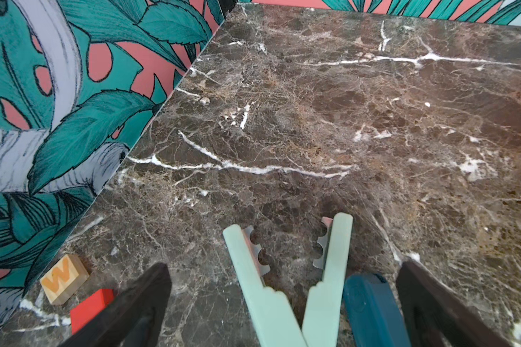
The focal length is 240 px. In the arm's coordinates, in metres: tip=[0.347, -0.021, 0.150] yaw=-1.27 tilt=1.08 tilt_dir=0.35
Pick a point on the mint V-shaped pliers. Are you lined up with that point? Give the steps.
Mint V-shaped pliers: pixel (279, 304)
Where the gripper would land, going straight down: (296, 296)
Gap right in the image ~ -0.013 m
Gap up in the image ~ -0.007 m
Image right, in the arm's axes = (cos(yaw), sin(yaw)) = (cos(-1.27), sin(-1.27)) = (0.296, -0.955)
Image up, in the arm's axes = (-sin(yaw), cos(yaw)) = (0.955, 0.296)
Move = gap right * image right + gap up * image up = -0.013 * (0.296, -0.955) + (-0.007) * (0.955, 0.296) = (-0.011, 0.010) m
Goal = tip + move = (0.347, -0.021) + (-0.011, 0.010) = (0.336, -0.011) m
Length of the move = sqrt((-0.011)**2 + 0.010**2) = 0.015 m
Lined up (within 0.02 m)? 0.015 < 0.02, so yes
